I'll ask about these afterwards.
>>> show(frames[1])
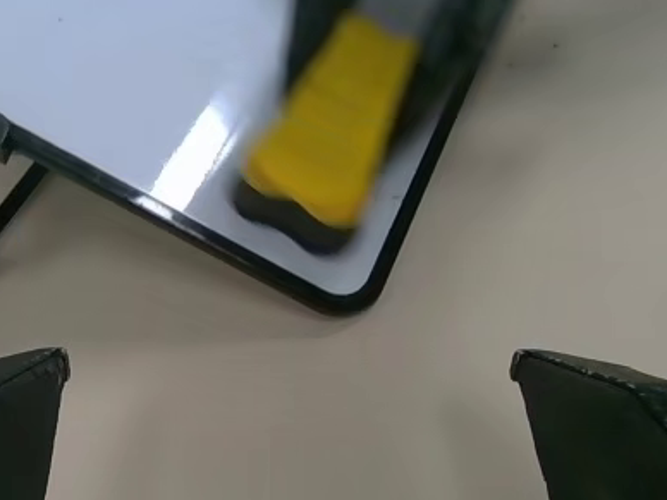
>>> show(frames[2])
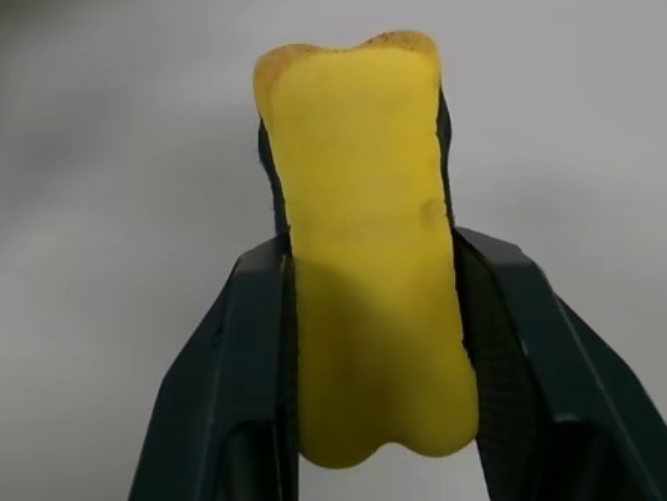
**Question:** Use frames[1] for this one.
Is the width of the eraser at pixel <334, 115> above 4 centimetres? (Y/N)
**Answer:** N

